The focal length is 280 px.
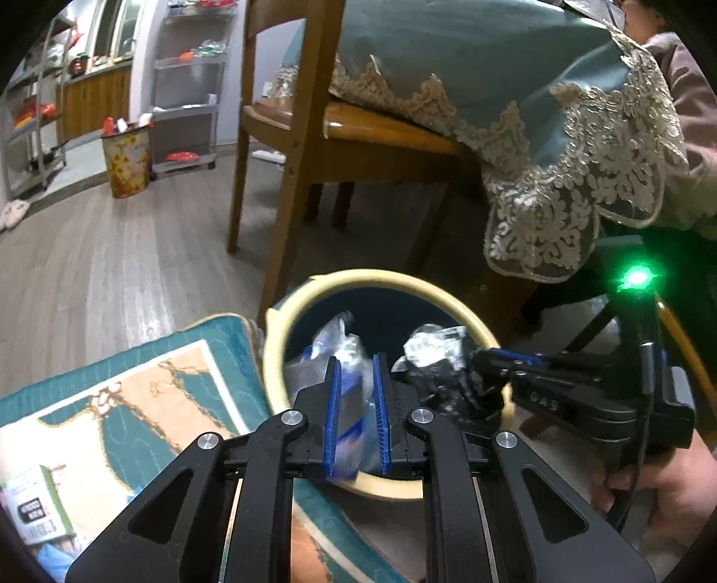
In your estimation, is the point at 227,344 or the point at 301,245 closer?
the point at 227,344

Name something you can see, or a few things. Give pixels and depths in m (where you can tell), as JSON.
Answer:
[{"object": "round bin", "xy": [287, 323], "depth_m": 0.253}, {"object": "wooden chair", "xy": [295, 134], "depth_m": 0.299}, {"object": "small box", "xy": [38, 504]}, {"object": "white barcode label", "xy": [437, 348], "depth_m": 0.240}, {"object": "flowered bin", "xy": [127, 161]}, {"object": "lace-edged tablecloth", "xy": [582, 158]}]

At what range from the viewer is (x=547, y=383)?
0.12 metres

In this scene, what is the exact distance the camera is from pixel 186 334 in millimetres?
240

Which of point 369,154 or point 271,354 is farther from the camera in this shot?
point 369,154

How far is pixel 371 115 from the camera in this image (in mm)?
431

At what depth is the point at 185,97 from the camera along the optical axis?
84.2 centimetres

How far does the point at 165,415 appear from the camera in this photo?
0.18m

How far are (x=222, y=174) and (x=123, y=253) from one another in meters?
0.65

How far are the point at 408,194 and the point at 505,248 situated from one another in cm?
104.7

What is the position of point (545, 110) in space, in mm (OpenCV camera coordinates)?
(261, -261, 254)

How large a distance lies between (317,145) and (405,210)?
90.7 cm

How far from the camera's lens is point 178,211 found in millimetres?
790

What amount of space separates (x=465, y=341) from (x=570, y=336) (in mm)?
921

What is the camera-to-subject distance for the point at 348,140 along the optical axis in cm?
32.2

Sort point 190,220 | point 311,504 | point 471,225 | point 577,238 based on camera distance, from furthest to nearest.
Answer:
1. point 471,225
2. point 190,220
3. point 577,238
4. point 311,504

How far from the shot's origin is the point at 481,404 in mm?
190

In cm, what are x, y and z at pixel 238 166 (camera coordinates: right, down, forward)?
(-28.7, -30.8, 55.7)
